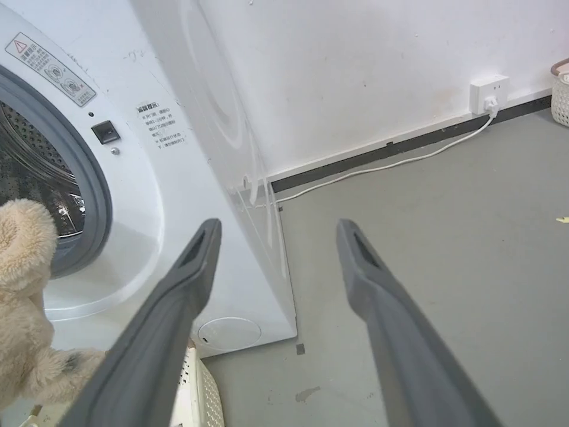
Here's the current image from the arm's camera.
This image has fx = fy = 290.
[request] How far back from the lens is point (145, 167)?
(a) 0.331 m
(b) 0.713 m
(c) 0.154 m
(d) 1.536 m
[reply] a
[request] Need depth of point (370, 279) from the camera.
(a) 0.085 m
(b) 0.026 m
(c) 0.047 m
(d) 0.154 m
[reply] a
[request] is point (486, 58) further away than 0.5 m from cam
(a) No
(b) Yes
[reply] b
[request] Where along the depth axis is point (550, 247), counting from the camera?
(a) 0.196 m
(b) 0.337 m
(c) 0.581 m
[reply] c
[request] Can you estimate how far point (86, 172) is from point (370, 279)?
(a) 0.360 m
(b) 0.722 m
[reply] a
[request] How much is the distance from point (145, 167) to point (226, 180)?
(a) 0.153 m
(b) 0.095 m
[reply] b
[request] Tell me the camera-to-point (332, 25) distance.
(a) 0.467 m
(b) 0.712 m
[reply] b
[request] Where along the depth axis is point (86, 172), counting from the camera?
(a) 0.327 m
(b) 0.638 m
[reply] a
